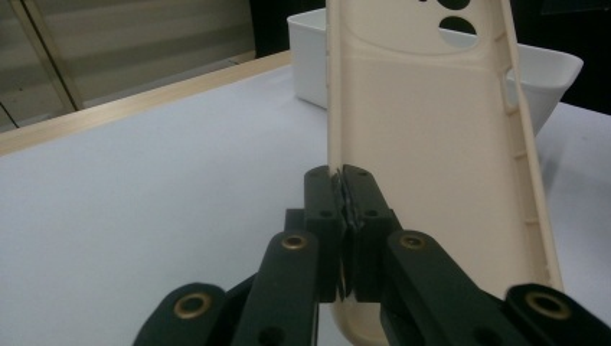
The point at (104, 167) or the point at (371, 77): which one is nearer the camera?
The point at (371, 77).
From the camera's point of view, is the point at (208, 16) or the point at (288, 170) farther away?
The point at (208, 16).
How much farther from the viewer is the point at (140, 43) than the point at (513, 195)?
Approximately 1214mm.
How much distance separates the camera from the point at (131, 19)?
Approximately 1274mm.
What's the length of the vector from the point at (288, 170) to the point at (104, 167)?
Approximately 170mm.
